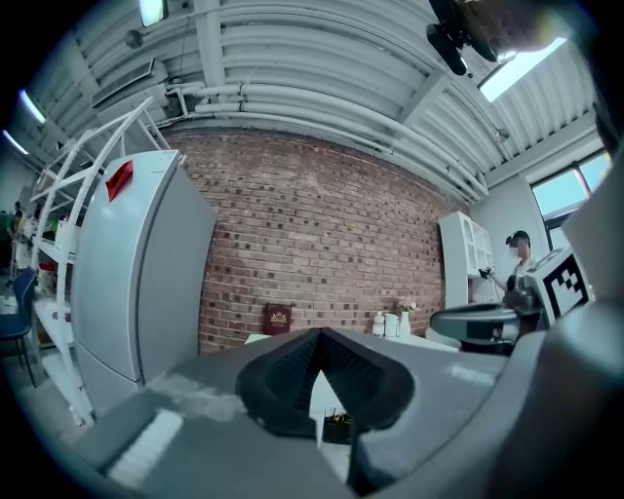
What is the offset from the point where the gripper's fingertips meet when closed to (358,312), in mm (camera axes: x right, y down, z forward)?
(298, 383, 887)

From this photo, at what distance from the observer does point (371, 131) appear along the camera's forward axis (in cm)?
107.8

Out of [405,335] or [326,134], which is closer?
[405,335]

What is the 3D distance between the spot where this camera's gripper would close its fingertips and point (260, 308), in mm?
891

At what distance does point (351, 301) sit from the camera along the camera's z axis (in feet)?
3.29

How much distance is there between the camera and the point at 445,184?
1.51 meters

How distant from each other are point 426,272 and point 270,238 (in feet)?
4.67

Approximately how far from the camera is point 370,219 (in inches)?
46.32

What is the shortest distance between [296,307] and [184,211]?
81.8cm

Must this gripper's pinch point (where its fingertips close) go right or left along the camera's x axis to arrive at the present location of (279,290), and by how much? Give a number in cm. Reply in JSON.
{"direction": "left", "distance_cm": 24.4}

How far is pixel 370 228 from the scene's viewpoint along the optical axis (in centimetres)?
116.0

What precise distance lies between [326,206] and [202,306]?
1130 millimetres

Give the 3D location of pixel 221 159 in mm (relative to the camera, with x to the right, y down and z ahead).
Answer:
(-801, -793, 1004)

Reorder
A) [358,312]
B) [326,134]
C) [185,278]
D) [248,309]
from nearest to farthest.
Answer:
[185,278], [248,309], [358,312], [326,134]

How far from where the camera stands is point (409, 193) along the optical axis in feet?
4.50

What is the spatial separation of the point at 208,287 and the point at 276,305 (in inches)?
18.42

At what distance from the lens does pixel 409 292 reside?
1.12 metres

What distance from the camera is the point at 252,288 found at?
2.886ft

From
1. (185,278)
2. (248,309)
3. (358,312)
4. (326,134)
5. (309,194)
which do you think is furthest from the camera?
(326,134)

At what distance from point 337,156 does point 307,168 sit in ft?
1.19

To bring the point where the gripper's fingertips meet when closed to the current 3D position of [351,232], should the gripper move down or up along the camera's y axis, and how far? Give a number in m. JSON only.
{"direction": "up", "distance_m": 0.206}

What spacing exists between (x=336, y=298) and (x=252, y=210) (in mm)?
867

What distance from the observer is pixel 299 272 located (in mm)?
969

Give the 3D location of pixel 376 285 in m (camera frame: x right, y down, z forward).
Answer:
(0.469, 0.255, 1.070)

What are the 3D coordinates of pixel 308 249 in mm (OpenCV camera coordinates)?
(-51, -21, 1013)

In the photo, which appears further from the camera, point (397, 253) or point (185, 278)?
point (397, 253)
